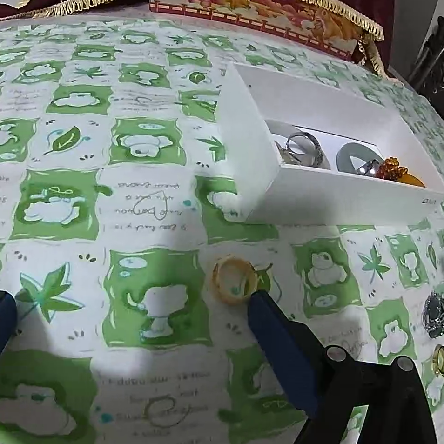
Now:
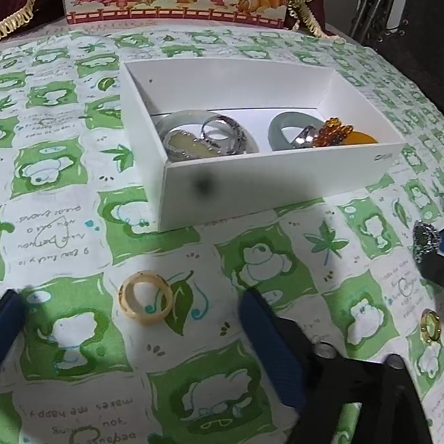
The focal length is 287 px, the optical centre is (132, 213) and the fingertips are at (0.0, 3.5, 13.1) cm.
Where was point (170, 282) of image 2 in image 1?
[255, 269]
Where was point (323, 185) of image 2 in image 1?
[377, 214]
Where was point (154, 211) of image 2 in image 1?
[245, 204]
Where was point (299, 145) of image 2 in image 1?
[364, 174]
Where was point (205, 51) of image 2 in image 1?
[285, 69]
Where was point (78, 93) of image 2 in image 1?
[171, 80]
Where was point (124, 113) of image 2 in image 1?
[221, 110]
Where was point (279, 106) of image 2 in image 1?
[347, 136]
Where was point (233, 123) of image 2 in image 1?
[316, 142]
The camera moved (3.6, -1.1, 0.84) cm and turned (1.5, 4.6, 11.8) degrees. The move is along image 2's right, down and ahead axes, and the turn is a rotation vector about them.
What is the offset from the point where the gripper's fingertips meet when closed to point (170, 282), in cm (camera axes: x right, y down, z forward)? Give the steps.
Same point in image 1: (255, 269)
Lens distortion: too large to triangulate
Depth by eye ≈ 12.2 cm
Right of the camera = (x - centre x) × depth / focal length = (170 - 132) × 12.2 / 287 = 1.6 cm
Down from the camera = (y - centre y) × depth / focal length = (282 - 213) × 12.2 / 287 = 2.9 cm
From the fingertips = (right, down, depth) - fingertips = (1.6, 2.9, 12.2) - (0.0, 3.5, 13.1) = (1.6, -0.6, -0.9) cm
Between the fingers? yes
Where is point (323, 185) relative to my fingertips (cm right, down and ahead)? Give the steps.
Same point in image 1: (377, 214)
Lens distortion: too large to triangulate
Depth by eye ≈ 13.9 cm
Right of the camera ≈ 11.1 cm
Down from the camera ≈ -1.6 cm
From the fingertips = (right, down, depth) - fingertips = (11.1, -1.6, 13.9) - (0.0, 3.5, 13.1) = (11.1, -5.1, 0.8) cm
Between the fingers? no
